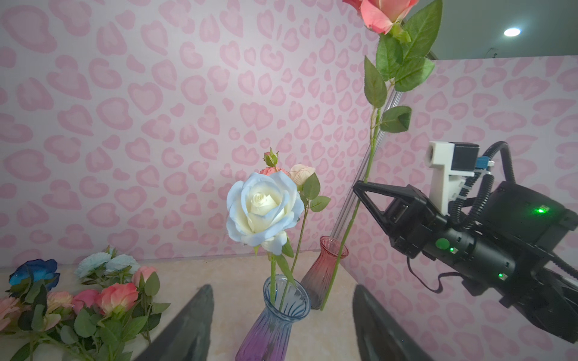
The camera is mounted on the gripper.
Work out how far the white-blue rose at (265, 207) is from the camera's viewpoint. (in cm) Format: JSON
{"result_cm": 19.7}
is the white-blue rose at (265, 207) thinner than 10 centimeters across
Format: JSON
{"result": true}
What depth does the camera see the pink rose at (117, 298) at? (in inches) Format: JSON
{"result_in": 16.9}
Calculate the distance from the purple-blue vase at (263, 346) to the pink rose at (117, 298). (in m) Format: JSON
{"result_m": 0.324}
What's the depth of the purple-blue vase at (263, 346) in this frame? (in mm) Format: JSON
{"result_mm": 408}
